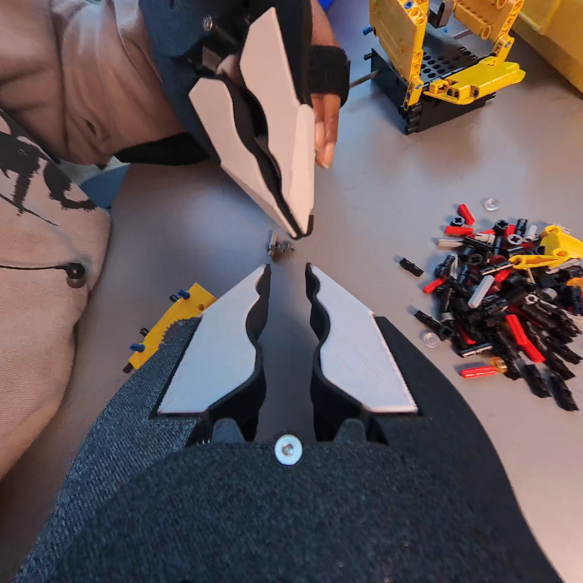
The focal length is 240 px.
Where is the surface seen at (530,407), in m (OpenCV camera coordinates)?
(0.120, 0.058, 0.123)

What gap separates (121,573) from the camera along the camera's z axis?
37 millimetres

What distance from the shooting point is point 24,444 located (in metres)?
0.173

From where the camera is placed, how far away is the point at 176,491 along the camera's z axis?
4.5cm

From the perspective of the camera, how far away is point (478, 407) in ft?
0.420

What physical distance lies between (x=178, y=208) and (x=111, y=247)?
0.082 m

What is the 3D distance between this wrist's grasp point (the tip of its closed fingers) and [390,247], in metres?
0.077

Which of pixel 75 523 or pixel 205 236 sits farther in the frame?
pixel 205 236

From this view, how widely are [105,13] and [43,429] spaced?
0.344 metres

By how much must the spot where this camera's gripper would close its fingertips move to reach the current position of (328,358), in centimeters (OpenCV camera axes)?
(1.2, 3.6, -7.5)

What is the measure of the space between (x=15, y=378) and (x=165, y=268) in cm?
12.2

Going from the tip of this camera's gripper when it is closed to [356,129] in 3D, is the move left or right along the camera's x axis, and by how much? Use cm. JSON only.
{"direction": "right", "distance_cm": 6.2}

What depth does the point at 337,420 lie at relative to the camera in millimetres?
73

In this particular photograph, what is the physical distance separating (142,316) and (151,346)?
0.045 m

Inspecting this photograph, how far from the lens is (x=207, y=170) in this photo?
26.7cm

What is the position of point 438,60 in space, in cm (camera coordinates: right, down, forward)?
(12.3, -19.2, 20.4)

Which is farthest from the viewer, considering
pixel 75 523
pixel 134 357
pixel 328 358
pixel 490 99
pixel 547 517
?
pixel 490 99

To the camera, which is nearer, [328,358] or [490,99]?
[328,358]

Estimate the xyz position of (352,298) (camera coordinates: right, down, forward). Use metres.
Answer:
(0.026, 0.003, 0.105)

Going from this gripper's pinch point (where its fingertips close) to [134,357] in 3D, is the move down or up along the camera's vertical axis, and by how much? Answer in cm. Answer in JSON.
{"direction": "down", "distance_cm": 6.2}

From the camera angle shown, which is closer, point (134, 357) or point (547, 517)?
point (547, 517)

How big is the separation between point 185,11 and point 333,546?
0.689 feet

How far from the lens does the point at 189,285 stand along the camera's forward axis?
0.209m

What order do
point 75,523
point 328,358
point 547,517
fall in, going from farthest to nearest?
point 547,517, point 328,358, point 75,523

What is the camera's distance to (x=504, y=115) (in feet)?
0.642

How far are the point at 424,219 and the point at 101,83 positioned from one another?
31.2 centimetres

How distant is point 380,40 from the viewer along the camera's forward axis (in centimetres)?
19.8
